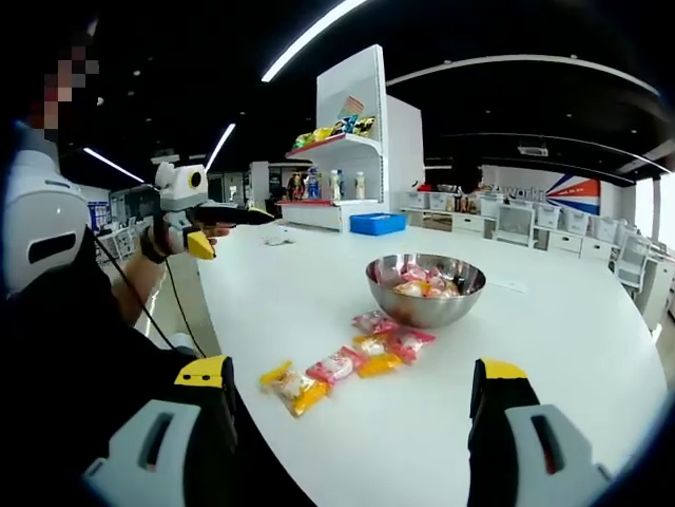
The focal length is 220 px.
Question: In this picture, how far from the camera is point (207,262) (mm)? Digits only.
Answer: 719

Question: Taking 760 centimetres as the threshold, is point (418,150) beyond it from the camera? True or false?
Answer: False.

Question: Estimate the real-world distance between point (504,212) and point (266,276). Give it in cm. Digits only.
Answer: 230.8

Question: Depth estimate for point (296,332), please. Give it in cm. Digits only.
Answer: 34.1

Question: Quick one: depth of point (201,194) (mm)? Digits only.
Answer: 292

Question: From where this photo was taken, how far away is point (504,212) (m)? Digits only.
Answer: 1.868

